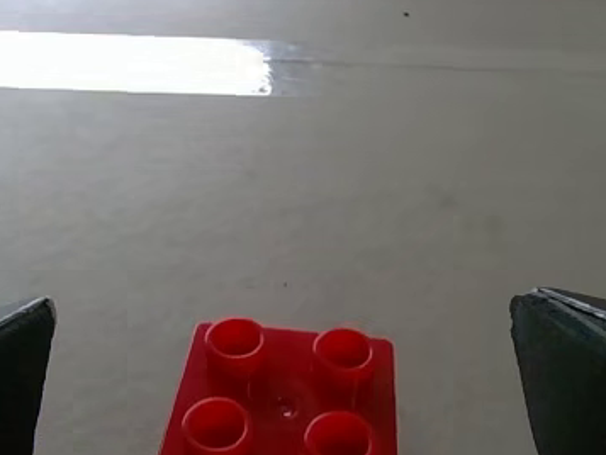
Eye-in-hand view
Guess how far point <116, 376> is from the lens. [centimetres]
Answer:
It's 13.4 centimeters away.
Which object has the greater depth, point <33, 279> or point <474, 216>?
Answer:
It would be point <474, 216>.
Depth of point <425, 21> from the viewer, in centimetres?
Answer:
30.2 centimeters.
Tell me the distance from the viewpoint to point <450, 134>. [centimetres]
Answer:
I'd estimate 22.2 centimeters.
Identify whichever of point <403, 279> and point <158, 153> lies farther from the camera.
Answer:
My answer is point <158, 153>.
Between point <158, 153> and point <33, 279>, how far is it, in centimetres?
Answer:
I'd say 6.5 centimeters.
